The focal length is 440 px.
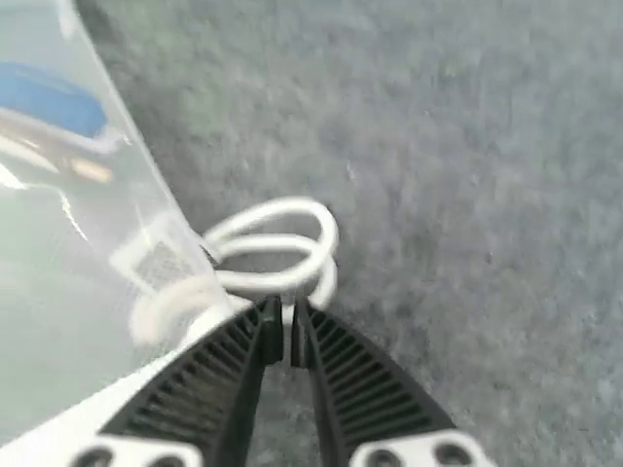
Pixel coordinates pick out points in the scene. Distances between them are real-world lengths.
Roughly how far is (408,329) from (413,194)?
0.216 feet

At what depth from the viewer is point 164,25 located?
0.703 feet

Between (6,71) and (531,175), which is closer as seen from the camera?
(6,71)

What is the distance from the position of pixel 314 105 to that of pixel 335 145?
24mm

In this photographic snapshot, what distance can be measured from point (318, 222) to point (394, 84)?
3.79 inches

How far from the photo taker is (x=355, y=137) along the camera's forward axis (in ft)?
0.712

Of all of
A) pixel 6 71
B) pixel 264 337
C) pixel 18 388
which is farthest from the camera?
pixel 6 71

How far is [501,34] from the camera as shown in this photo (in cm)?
27.5

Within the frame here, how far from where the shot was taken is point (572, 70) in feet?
0.913

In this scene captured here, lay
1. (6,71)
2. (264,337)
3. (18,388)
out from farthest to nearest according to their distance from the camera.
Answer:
(6,71) > (18,388) > (264,337)

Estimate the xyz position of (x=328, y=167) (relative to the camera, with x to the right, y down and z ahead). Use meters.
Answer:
(0.003, -0.031, 0.207)

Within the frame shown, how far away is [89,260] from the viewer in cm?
16.4

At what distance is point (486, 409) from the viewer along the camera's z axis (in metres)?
0.179

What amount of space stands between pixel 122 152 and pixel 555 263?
206 millimetres

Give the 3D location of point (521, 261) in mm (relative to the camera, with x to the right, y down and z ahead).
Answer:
(96, 13, 212)

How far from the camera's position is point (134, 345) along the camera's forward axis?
0.515 ft

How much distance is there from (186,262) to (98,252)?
0.032 m

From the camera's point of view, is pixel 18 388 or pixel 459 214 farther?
pixel 459 214

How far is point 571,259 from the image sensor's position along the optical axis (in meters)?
0.219

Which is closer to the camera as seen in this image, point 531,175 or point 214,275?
point 214,275

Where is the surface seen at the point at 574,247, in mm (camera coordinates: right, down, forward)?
(128, 7, 223)

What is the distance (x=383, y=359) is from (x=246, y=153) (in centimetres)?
12.6

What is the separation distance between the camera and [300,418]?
16.1cm
